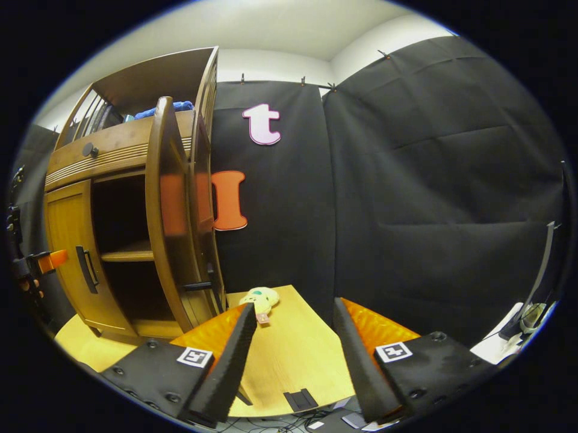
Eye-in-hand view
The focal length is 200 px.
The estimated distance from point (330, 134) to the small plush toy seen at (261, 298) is 109.6 cm.
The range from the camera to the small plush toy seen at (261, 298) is 75.7 cm.
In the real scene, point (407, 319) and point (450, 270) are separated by 34.1 cm, point to point.
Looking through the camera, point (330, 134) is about 107.5 cm away.
